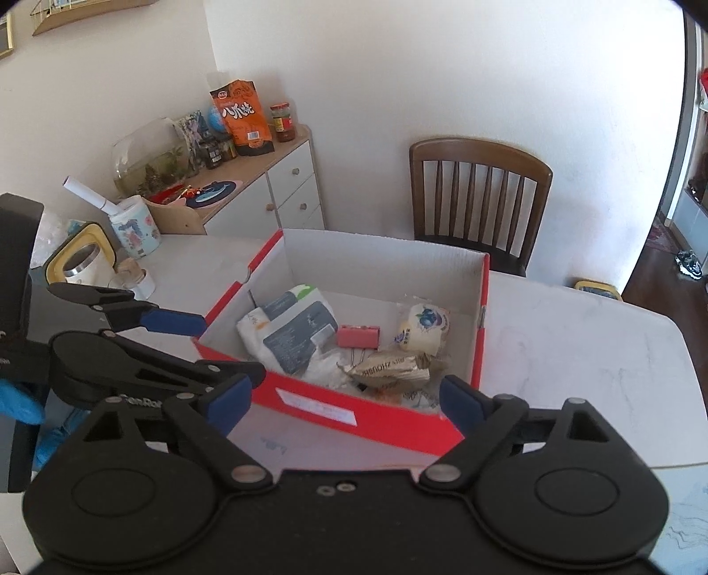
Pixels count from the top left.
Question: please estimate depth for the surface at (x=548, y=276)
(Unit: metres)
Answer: Around 1.137 metres

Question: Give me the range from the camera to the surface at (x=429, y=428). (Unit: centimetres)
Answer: Around 25.4 centimetres

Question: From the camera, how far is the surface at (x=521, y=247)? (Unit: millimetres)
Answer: Around 998 millimetres

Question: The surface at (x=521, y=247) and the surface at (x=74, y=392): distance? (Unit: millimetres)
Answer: Around 1164 millimetres

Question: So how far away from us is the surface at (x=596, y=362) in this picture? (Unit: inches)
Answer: Around 13.7 inches

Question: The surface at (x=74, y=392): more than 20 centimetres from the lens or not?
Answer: No

